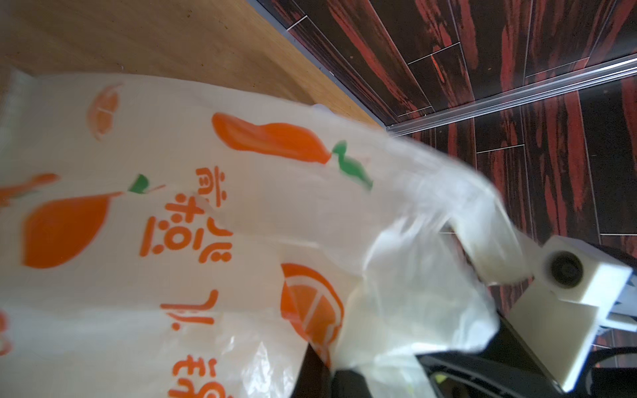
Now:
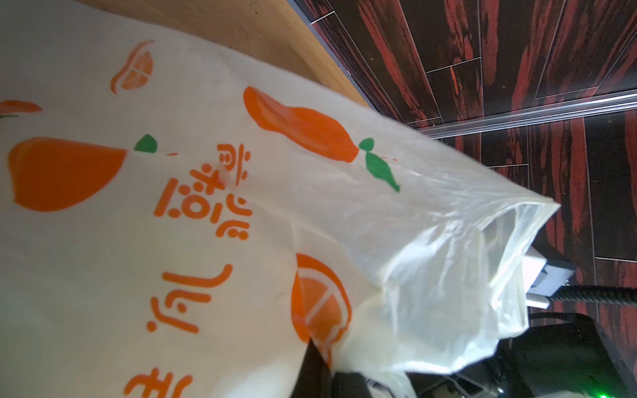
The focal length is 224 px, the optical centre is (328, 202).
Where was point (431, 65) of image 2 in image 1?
[411, 56]
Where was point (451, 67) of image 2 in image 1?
[431, 55]
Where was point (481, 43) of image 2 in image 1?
[457, 28]
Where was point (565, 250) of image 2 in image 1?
[568, 229]
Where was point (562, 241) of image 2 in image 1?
[565, 220]
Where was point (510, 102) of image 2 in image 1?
[499, 84]
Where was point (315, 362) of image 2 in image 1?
on the gripper
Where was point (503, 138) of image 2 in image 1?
[496, 120]
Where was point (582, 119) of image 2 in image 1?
[577, 93]
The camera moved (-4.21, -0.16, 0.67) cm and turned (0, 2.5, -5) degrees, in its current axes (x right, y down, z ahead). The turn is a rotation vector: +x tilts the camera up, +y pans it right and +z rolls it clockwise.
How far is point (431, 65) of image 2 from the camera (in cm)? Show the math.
In image 1: (411, 56)
Lens distortion: small, but non-square pixels can throw off triangulation
Estimated depth: about 50.6 cm
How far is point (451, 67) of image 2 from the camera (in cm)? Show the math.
In image 1: (431, 55)
Lens distortion: small, but non-square pixels can throw off triangulation
Estimated depth: about 50.5 cm
